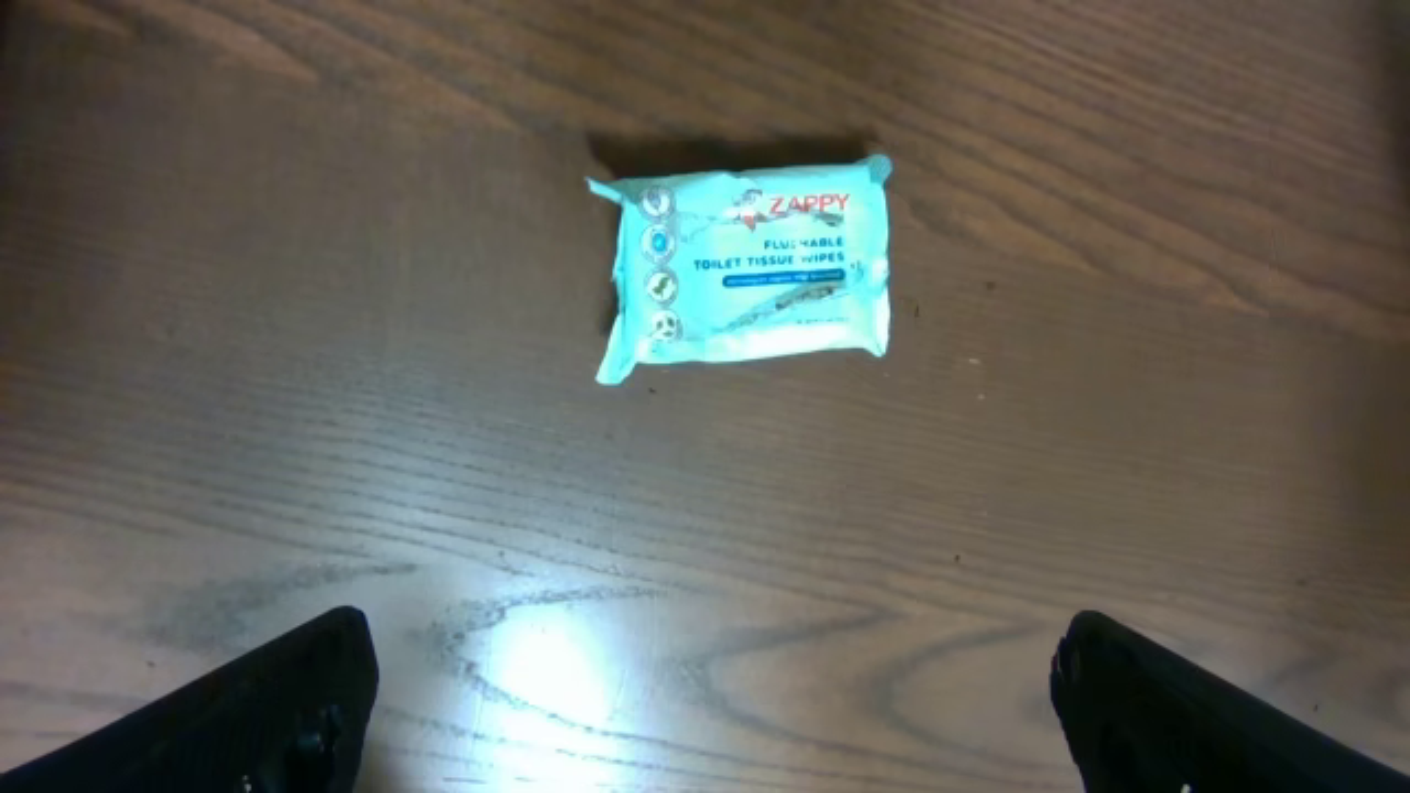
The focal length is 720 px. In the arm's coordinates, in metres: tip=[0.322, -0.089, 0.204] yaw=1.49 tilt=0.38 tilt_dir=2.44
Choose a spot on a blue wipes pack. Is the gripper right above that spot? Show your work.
Blue wipes pack: at (752, 272)
Spot straight below the gripper: (589, 404)
Error right in the picture ≈ 0.059 m
Error up in the picture ≈ 0.055 m
Picture right, in the arm's axes = (cos(yaw), sin(yaw)) = (cos(1.49), sin(1.49)) = (0.081, 0.997)
Picture up, in the arm's axes = (-sin(yaw), cos(yaw)) = (-0.997, 0.081)
Move = error right * picture right + error up * picture up = 0.059 * (0.081, 0.997) + 0.055 * (-0.997, 0.081) = (-0.050, 0.063) m
Target = tip + move = (0.322, -0.089) + (-0.050, 0.063) = (0.272, -0.026) m
Length of the move = sqrt((-0.050)^2 + 0.063^2) = 0.080 m
Lined up (within 0.02 m)? 0.080 >= 0.02, so no
